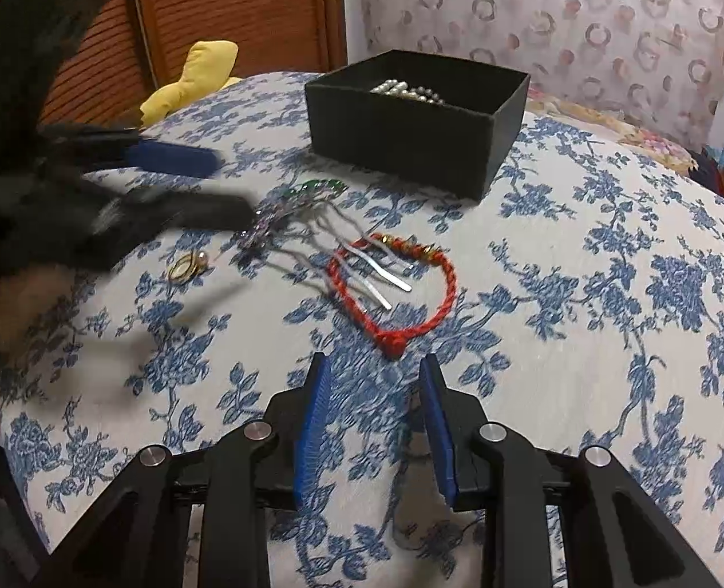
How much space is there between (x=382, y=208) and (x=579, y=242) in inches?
4.68

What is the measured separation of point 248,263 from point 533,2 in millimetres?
2052

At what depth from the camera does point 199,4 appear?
2.046 ft

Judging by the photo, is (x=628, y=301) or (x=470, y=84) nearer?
(x=628, y=301)

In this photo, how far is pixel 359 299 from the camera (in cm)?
15.9

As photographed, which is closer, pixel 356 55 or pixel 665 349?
pixel 665 349

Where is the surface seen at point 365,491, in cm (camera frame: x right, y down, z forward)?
(0.1, 6.8, 10.7)

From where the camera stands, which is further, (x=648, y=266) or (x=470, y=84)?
(x=470, y=84)

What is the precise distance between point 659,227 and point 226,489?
11.00 inches

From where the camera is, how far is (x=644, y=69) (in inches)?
43.42

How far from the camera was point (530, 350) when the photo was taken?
0.14 meters

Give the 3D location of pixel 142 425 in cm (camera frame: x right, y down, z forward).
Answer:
(-9.5, 5.8, 12.3)

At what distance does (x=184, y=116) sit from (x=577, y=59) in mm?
1966

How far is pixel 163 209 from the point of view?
0.346 ft

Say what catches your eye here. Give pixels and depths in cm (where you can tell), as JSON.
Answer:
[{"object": "gold ring", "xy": [186, 267]}, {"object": "yellow cushion", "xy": [200, 75], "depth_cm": 52.1}, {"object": "red cord bracelet", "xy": [394, 293]}, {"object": "black box", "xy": [411, 138], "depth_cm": 19.0}]

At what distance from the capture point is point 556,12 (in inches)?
46.32

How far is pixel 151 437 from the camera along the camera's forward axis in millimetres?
120

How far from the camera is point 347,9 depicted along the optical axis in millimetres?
1673
